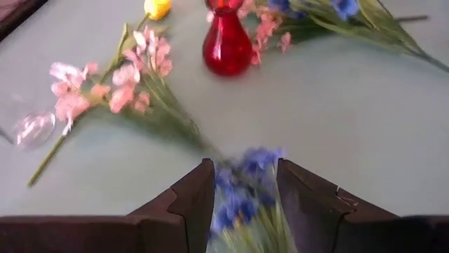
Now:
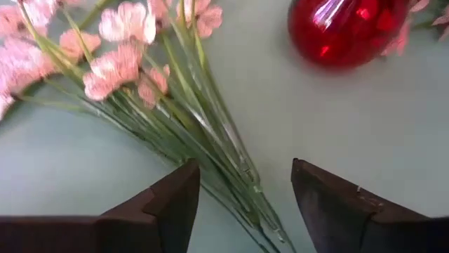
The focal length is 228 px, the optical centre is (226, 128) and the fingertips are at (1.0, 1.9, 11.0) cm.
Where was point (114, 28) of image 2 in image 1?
[119, 78]
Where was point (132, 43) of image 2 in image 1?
[129, 84]
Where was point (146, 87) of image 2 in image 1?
[138, 103]
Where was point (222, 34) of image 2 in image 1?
[174, 72]
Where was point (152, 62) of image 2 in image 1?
[141, 91]
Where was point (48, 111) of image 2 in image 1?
[91, 125]
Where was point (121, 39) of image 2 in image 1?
[123, 83]
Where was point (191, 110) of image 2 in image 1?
[164, 109]
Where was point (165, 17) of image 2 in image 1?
[143, 69]
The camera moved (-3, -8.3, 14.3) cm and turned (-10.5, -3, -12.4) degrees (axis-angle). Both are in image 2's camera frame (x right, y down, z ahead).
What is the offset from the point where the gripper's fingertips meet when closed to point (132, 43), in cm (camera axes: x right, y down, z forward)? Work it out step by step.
Same point in image 1: (129, 84)
Lens distortion: small
Without the rotation = (129, 84) rotated by (10.5, 3, 12.4) degrees = (154, 20)
Shift in y = 20 - 43 = -23 px
Pixels from centre = 20 - 128 = -108 px
Depth = (focal length * move down - pixels from centre * move ahead) / shift = (228 * (-8.3) - (-108) * 14.3) / (-23) = (-1892.4 - (-1544.4)) / (-23) = -348 / (-23) = 15.1 cm
Right of the camera = (x - centre x) * depth / focal length = (132 - 226) * 15.1 / 228 = -6.2 cm
Down from the camera = (y - centre y) * depth / focal length = (43 - 128) * 15.1 / 228 = -5.6 cm
From the fingertips = (right, down, depth) - fingertips = (-6.2, -5.6, 15.1) - (1.0, 1.9, 11.0) = (-7.2, -7.5, 4.1) cm
Between the fingers? no
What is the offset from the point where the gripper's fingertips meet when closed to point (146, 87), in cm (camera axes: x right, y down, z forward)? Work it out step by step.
Same point in image 1: (138, 103)
Lens distortion: small
Without the rotation = (138, 103) rotated by (10.5, 3, 12.4) degrees = (160, 43)
Shift in y = 43 - 87 = -44 px
Pixels from centre = 43 - 128 = -85 px
Depth = (focal length * move down - pixels from centre * move ahead) / shift = (228 * (-8.3) - (-85) * 14.3) / (-44) = (-1892.4 - (-1215.5)) / (-44) = -676.9 / (-44) = 15.4 cm
Right of the camera = (x - centre x) * depth / focal length = (146 - 226) * 15.4 / 228 = -5.4 cm
Down from the camera = (y - centre y) * depth / focal length = (87 - 128) * 15.4 / 228 = -2.8 cm
From the fingertips = (right, down, depth) - fingertips = (-5.4, -2.8, 15.4) - (1.0, 1.9, 11.0) = (-6.4, -4.7, 4.4) cm
Between the fingers? no
